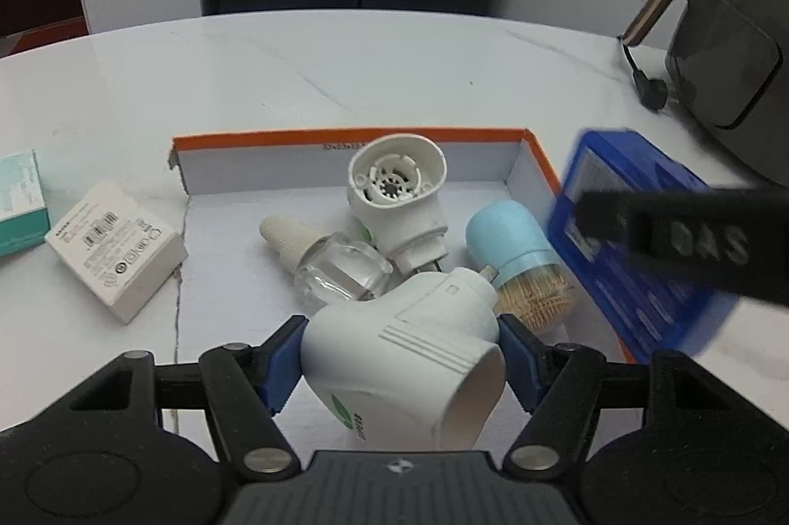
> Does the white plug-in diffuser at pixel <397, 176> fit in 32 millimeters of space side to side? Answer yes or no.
no
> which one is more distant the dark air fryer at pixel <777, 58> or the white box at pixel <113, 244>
dark air fryer
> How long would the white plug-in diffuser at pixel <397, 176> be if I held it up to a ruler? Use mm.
72
